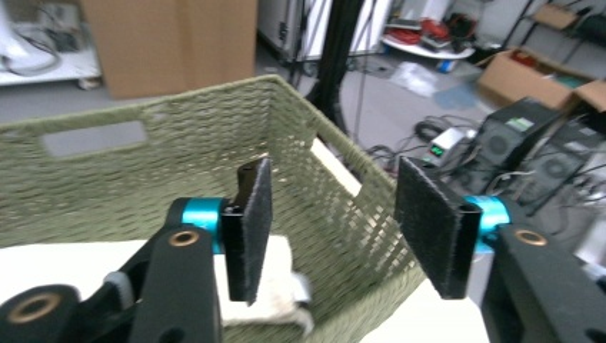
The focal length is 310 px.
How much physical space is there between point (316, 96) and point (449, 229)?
1.267 metres

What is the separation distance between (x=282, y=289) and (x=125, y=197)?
205mm

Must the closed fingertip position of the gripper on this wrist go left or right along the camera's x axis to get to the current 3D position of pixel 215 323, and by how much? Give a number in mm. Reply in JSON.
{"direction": "left", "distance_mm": 22}

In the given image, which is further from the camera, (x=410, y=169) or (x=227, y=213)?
(x=410, y=169)

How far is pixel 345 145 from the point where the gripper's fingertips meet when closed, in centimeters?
17.3

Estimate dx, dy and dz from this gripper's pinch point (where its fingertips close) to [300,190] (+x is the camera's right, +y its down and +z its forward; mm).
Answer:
(-11, 17, 260)

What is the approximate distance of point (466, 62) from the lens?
8.603 feet

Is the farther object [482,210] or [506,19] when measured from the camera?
[506,19]

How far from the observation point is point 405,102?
6.591 ft

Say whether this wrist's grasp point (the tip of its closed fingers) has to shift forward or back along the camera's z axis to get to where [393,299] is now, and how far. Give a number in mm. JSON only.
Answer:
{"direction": "forward", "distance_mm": 111}

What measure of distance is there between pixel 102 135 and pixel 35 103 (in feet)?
1.572

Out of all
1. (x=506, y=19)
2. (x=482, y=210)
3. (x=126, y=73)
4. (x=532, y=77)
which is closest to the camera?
(x=482, y=210)

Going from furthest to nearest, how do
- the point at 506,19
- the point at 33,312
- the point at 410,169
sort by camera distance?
the point at 506,19
the point at 410,169
the point at 33,312

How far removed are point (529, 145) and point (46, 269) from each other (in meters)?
1.531

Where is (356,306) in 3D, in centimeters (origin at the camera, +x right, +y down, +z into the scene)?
(3.0, 7.5, 17.1)

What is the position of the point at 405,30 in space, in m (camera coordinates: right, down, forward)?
(0.797, -1.093, 2.409)

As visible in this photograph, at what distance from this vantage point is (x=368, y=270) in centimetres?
30.3

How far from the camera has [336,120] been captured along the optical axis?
1.303 metres

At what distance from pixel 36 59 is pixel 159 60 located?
23.97 inches

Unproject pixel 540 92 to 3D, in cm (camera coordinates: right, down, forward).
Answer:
(145.0, -48.0, 187.6)

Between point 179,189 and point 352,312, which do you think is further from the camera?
point 179,189

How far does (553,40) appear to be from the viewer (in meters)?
2.324

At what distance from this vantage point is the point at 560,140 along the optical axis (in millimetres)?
1239

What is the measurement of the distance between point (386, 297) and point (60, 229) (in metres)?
0.306

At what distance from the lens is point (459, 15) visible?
8.506 ft

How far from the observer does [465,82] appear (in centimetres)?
235.6

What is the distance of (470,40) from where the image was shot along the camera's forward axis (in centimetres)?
257.3
